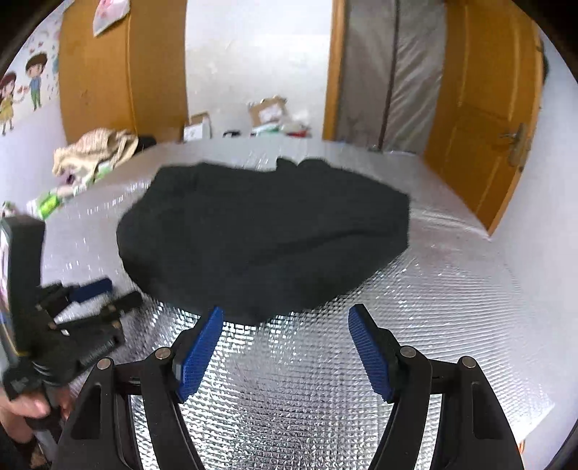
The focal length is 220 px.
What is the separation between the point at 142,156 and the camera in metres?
0.531

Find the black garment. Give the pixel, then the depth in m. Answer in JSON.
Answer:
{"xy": [263, 232], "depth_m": 0.241}

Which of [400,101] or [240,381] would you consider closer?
[240,381]

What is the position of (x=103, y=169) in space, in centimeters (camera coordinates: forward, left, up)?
(51.4, 60.1, 25.8)

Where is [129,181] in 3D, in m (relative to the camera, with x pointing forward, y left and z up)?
(0.396, 0.354, 0.149)

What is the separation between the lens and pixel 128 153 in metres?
0.592

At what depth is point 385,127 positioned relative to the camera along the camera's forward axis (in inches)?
55.15

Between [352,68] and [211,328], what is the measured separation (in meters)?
1.747

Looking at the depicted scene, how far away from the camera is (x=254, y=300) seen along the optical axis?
0.619 feet

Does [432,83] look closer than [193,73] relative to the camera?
Yes

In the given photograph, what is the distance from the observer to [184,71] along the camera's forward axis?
1103 mm

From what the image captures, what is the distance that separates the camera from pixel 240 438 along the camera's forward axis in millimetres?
107

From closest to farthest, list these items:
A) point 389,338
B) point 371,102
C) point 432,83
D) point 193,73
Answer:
point 389,338, point 432,83, point 193,73, point 371,102

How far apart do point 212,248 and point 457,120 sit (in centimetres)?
104.0

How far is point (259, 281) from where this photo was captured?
0.651 ft

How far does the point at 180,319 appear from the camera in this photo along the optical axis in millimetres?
174

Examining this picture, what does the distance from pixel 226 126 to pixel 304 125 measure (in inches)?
21.75

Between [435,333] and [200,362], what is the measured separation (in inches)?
7.27
